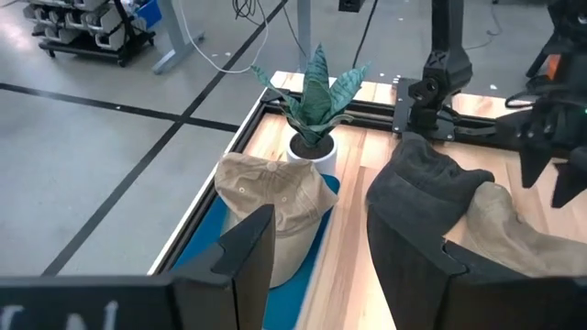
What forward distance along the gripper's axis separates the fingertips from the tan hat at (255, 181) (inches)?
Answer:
I'd say 12.9 in.
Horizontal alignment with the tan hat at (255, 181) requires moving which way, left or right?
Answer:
Left, I think.
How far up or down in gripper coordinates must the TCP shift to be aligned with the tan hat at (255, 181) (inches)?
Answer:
Move 4.8 in down.
